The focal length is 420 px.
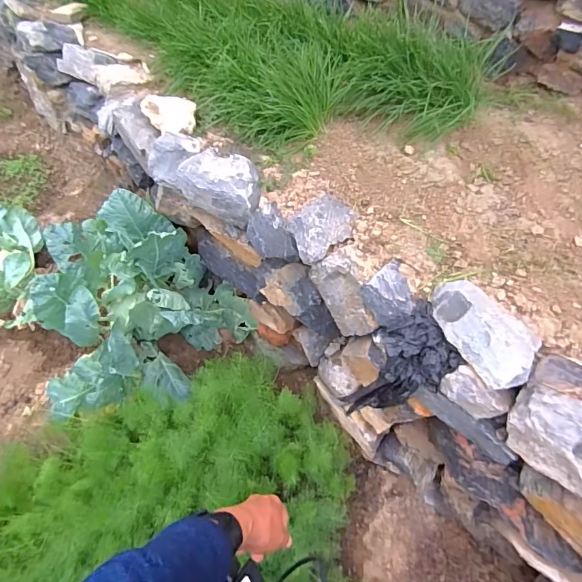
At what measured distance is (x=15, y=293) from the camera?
4.535 ft

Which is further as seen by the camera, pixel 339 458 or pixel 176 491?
pixel 339 458

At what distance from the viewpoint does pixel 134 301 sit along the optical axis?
4.572 feet

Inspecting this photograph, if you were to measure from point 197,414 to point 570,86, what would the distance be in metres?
1.441

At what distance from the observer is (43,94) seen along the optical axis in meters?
1.883

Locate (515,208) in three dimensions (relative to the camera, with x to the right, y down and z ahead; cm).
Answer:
(58.0, -21.8, 109.0)

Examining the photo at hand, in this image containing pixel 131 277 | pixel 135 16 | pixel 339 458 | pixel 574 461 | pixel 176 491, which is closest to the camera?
pixel 574 461

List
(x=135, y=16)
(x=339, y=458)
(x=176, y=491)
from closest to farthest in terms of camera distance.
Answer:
(x=176, y=491), (x=339, y=458), (x=135, y=16)

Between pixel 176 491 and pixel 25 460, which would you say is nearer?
pixel 176 491

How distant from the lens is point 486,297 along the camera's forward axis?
2.838 ft

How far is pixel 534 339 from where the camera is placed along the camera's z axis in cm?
82.0

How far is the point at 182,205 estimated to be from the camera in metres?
1.304

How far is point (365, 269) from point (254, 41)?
883 millimetres

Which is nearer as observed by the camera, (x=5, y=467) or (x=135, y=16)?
(x=5, y=467)

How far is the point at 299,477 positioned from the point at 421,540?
0.362 m

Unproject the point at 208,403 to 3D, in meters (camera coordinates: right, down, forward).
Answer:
(-0.229, 0.301, 1.177)

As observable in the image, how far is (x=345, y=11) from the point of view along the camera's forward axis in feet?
4.405

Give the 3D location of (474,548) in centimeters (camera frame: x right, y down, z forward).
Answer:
(47.4, 66.1, 119.8)

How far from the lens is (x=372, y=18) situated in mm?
1274

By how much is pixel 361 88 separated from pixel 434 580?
1344mm

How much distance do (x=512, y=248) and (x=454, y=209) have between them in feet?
0.552

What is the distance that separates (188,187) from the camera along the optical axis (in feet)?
3.765

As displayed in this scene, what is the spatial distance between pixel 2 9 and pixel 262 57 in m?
1.441
